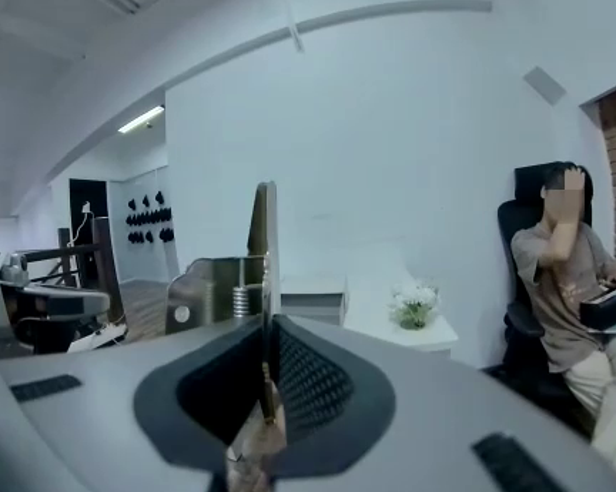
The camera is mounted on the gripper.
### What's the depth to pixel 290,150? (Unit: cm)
Maybe 105.8 centimetres.

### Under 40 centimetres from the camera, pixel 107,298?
Yes

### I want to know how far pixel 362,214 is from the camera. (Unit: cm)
Depth: 104.8 centimetres.

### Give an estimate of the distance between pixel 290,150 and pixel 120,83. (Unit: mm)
Close to 1882 millimetres.

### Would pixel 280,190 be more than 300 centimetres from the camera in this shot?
No

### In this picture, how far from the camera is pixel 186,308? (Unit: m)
The camera is 0.109 metres from pixel 186,308.

